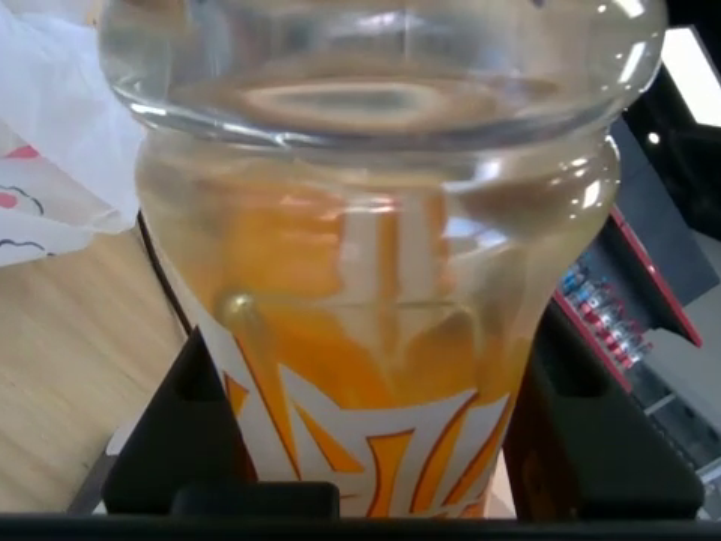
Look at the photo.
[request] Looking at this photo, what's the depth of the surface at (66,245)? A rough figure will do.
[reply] 0.20 m
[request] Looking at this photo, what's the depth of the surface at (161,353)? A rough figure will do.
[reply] 0.29 m
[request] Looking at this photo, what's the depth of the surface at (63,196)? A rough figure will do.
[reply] 0.22 m
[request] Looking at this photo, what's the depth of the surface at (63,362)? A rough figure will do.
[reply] 0.23 m
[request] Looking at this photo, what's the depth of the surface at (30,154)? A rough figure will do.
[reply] 0.22 m
